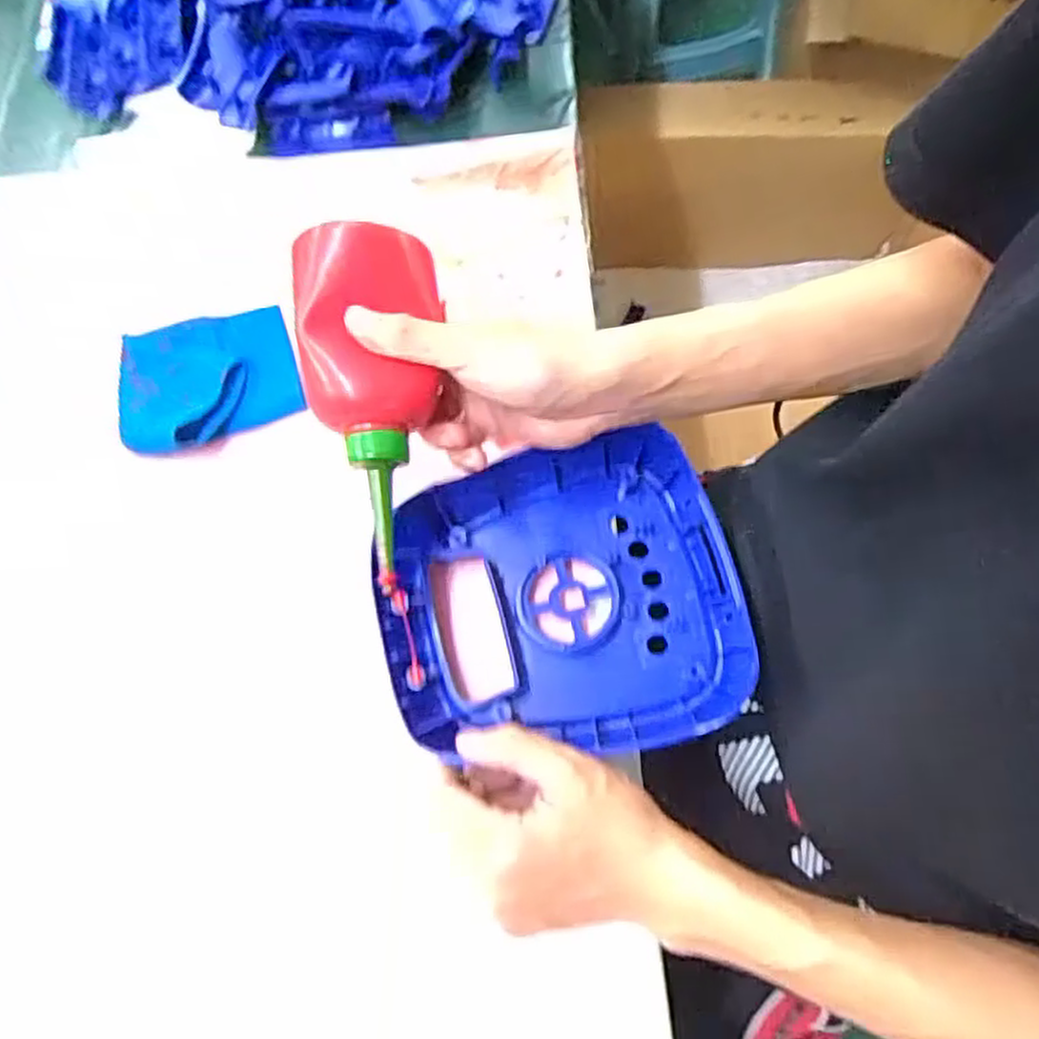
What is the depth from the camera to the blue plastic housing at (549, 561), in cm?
40.5
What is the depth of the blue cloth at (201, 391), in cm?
45.2
